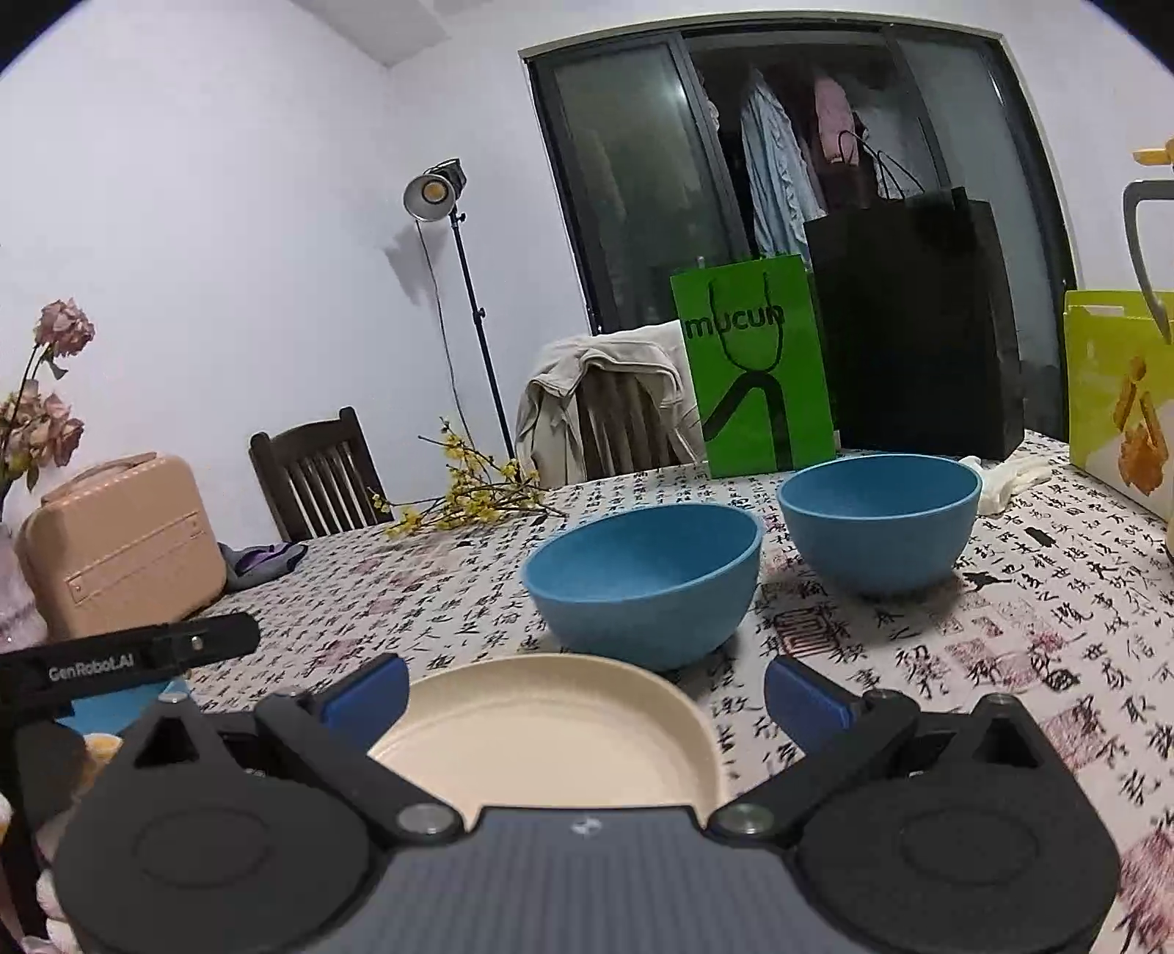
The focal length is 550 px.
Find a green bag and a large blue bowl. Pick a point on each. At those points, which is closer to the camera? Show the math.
Green bag: at (748, 316), depth ~ 63.5 cm
Large blue bowl: at (629, 610), depth ~ 27.5 cm
Comparison: 27.5 < 63.5
Answer: large blue bowl
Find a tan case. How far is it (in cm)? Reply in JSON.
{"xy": [119, 548], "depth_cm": 54.2}
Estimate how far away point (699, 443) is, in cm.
136.9
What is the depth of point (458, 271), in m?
1.846
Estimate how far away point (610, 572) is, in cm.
40.5
